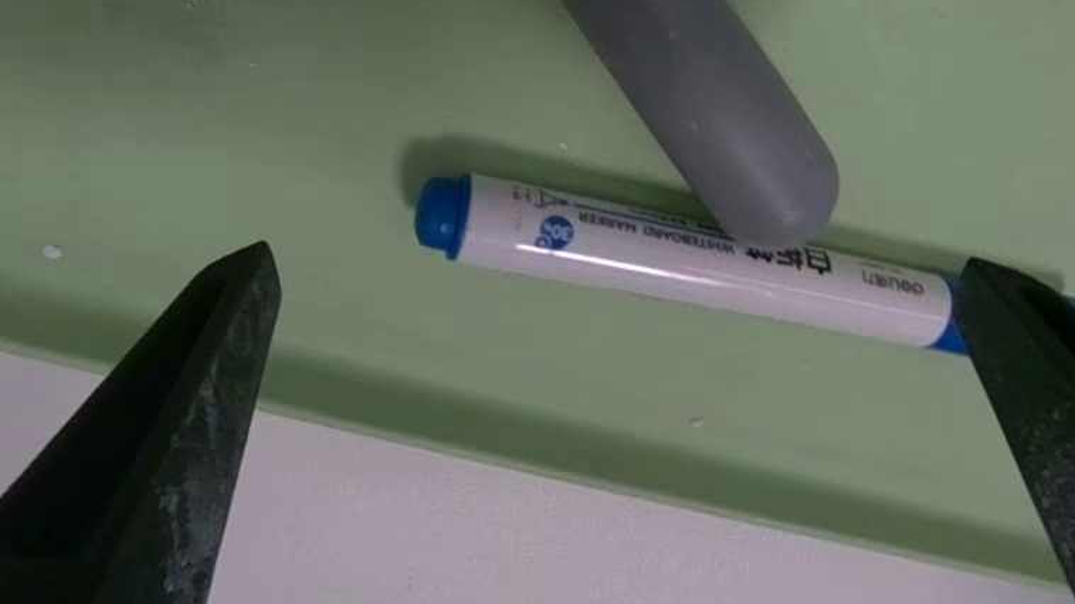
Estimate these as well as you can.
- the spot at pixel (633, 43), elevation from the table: 0.018 metres
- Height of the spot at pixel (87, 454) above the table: 0.090 metres
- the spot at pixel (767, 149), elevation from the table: 0.022 metres
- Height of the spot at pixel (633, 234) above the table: 0.015 metres
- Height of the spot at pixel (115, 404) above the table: 0.083 metres
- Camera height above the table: 0.164 metres
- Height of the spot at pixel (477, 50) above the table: 0.000 metres
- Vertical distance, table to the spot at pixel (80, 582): 0.106 metres
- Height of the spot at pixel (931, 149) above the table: 0.000 metres
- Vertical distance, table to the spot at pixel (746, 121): 0.021 metres
